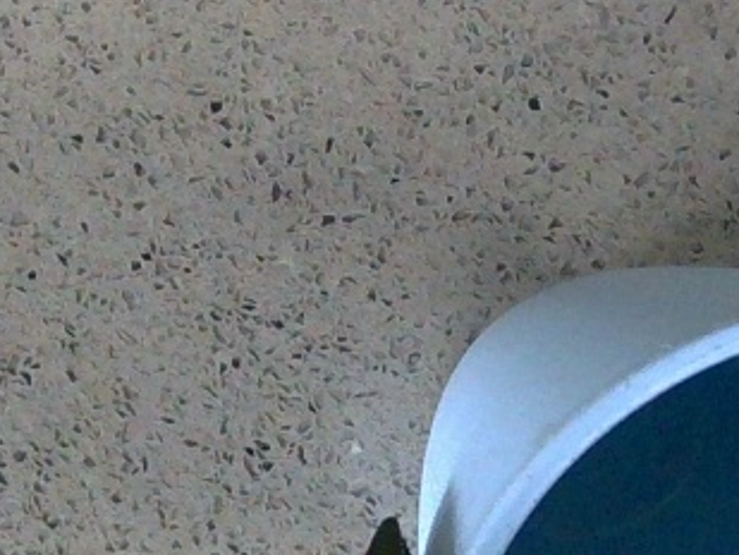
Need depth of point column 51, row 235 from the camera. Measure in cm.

approximately 19.1 cm

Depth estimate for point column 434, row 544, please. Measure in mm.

approximately 91 mm

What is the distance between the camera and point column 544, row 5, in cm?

approximately 20.3 cm

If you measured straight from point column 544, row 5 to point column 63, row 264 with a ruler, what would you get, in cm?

approximately 11.2 cm

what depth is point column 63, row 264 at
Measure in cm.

approximately 19.0 cm

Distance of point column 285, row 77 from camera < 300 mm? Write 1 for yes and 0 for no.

1

